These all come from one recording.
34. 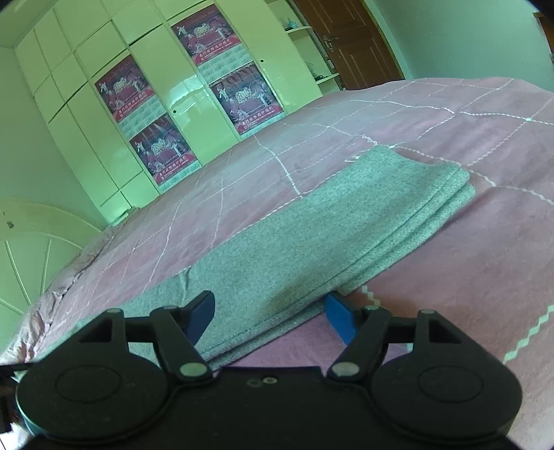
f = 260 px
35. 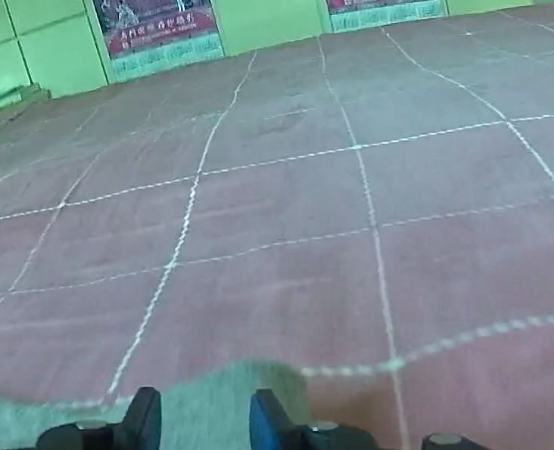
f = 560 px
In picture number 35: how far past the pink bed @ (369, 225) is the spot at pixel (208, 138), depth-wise 0.8 feet farther.
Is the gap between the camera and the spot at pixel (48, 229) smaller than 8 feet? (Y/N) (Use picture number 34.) Y
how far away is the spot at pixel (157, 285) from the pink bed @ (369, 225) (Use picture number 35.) It comes to 0.5 feet.
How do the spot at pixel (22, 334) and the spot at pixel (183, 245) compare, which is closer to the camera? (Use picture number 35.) Going with the spot at pixel (22, 334).
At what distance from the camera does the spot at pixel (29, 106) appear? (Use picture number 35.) It's roughly 4.6 feet from the lens.
